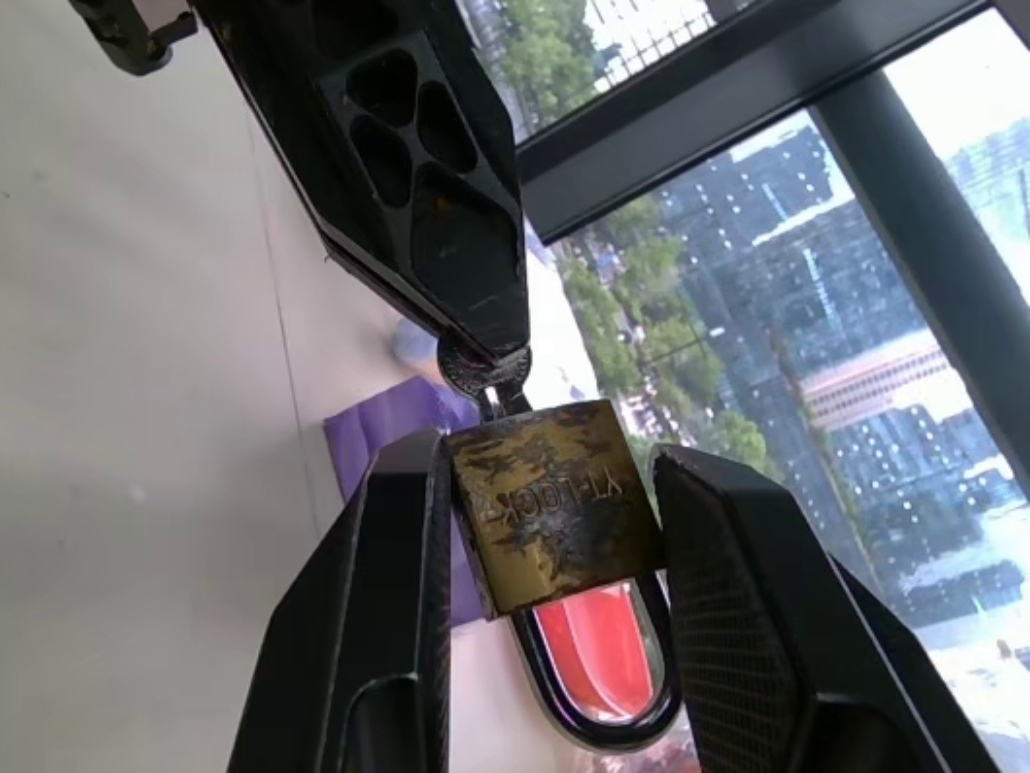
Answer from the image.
The width of the brass padlock is 2.4 cm.
The distance between the lens and the brass padlock is 9.6 cm.
